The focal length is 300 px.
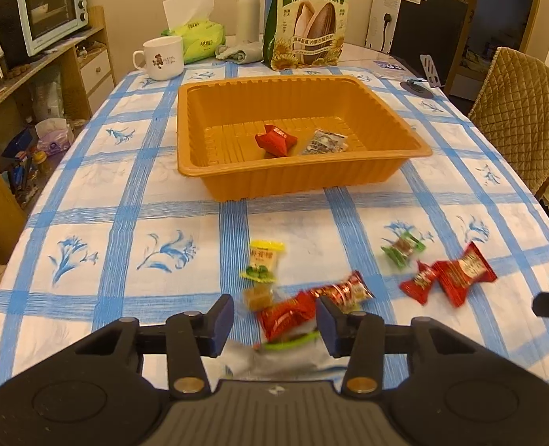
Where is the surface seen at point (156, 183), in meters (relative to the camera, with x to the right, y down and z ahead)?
(-0.140, -0.048, 0.329)

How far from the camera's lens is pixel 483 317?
9.19 inches

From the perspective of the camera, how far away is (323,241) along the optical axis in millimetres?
286

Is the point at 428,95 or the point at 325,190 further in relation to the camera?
the point at 428,95

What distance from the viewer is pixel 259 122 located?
16.67 inches

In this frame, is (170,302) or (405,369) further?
(170,302)

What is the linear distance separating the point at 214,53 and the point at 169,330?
72.6 cm

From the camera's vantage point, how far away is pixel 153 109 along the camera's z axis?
44.8 cm

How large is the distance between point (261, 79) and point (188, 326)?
0.389 m

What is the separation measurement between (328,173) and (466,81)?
3.392m

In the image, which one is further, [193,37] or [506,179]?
[193,37]

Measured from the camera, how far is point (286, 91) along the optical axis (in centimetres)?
40.9

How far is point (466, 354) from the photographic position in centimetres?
6.2

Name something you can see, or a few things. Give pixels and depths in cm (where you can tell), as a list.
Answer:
- quilted chair (528, 109)
- orange tray (220, 175): 27.0 cm
- small amber sweet (258, 297): 22.2 cm
- clear-and-silver packet (324, 142)
- long red candy (309, 300)
- yellow-and-green sachet (264, 260): 25.4 cm

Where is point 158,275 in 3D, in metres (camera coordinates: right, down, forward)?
(-0.105, 0.047, 0.250)

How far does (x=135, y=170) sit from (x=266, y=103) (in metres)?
0.210

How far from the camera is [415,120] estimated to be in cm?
48.5

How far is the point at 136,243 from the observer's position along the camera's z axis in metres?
0.270
